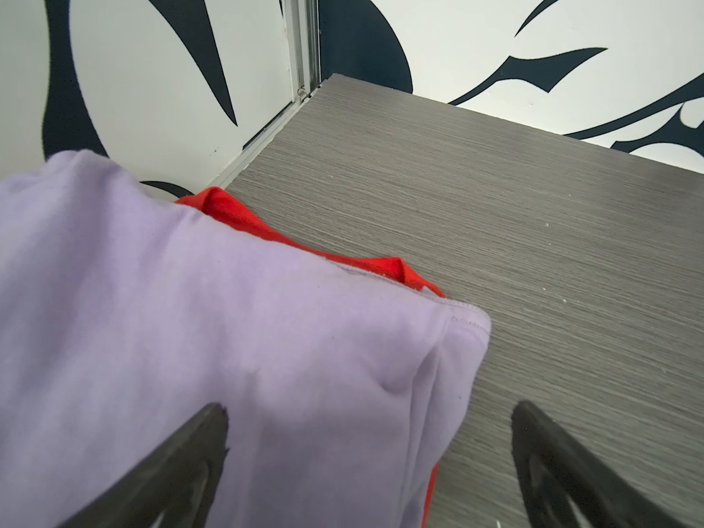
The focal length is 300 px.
line length the bright red t-shirt near (225, 210) to the surface at (415, 128) = 22.4 cm.
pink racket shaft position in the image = Not in this picture.
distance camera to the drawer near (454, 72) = Drawer not found.
